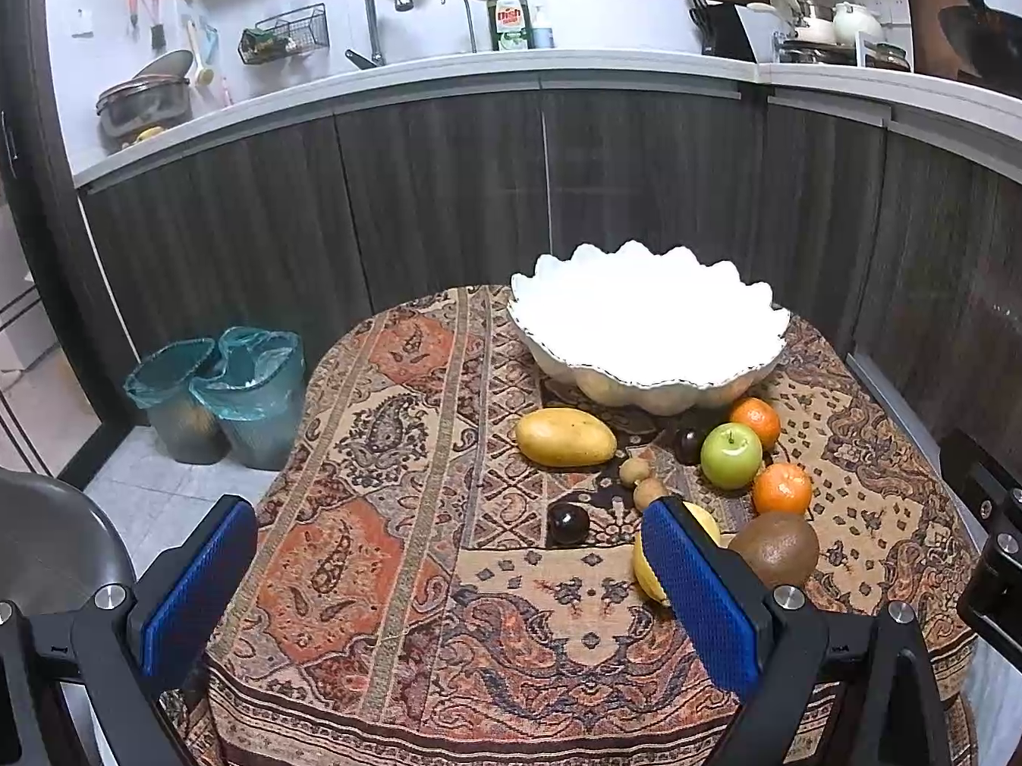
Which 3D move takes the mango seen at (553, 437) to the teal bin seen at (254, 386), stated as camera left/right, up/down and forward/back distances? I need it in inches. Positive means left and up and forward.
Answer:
+19.8, +0.3, +24.7
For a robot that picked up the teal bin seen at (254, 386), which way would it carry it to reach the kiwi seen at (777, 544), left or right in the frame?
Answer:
right
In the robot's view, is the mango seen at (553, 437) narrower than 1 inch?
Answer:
no
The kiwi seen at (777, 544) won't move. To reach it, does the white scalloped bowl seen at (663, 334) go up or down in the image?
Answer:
down
